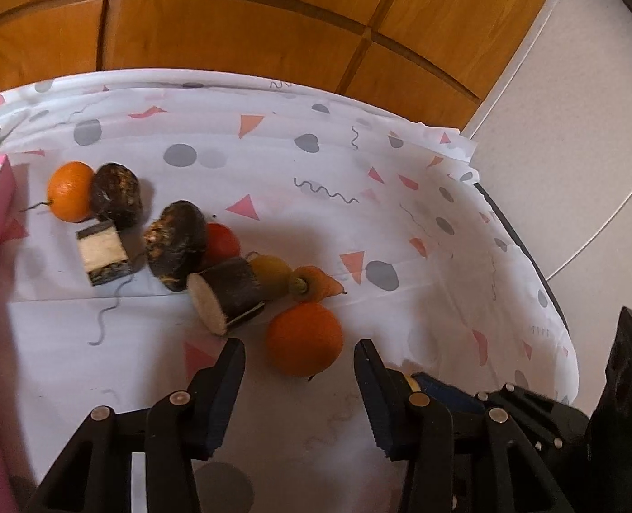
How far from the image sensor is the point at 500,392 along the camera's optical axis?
0.130 m

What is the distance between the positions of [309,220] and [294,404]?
14.5cm

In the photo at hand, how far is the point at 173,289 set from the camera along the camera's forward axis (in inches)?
5.37

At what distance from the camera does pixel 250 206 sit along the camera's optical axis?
211 millimetres

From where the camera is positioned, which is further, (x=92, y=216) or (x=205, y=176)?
(x=205, y=176)

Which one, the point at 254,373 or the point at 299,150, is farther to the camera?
the point at 299,150

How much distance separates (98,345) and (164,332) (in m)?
0.038

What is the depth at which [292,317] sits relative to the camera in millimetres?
128

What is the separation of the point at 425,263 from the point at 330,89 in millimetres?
340

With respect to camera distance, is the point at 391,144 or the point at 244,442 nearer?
the point at 244,442

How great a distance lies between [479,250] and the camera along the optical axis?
0.329 m

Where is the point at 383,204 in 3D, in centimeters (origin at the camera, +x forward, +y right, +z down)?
(29.2, 7.3, -5.7)

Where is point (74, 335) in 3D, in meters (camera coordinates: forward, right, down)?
(0.096, -0.121, 0.038)

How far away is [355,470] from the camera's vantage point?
4.45 inches

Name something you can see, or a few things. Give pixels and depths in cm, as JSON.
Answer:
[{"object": "carrot", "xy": [317, 282], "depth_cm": 14.7}, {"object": "red fruit", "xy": [222, 241], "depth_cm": 15.4}, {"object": "small orange", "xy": [68, 191], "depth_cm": 11.5}, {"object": "cut block", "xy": [103, 254], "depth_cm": 11.1}, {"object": "large orange", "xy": [304, 338], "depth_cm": 12.3}]

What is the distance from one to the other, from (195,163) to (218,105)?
116mm

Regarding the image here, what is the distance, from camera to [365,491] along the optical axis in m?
0.105

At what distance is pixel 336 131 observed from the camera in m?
0.307
